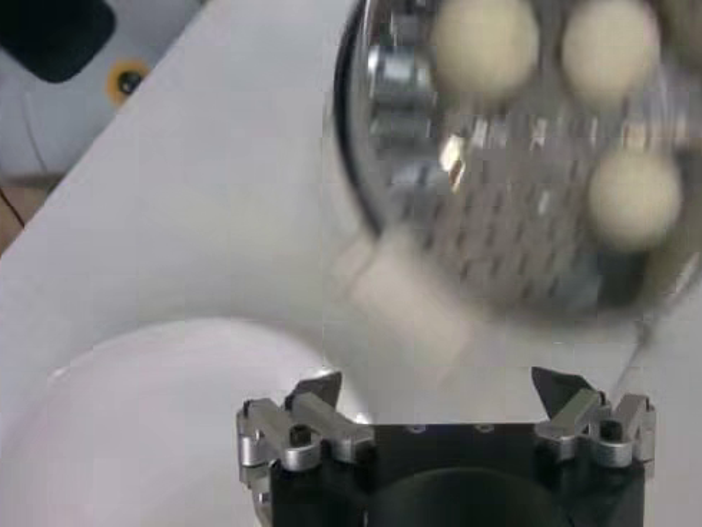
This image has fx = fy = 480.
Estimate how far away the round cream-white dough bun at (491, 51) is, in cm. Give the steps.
True span: about 7.2 cm
Opposite edges: (433, 51), (537, 51)
Span in pixels = 537 - 433 = 104 px
Depth = focal length * true span / span in pixels = 480 * 7.2 / 104 = 33.2 cm
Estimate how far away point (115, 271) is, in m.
0.401
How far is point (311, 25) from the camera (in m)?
0.448
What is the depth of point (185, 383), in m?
0.414
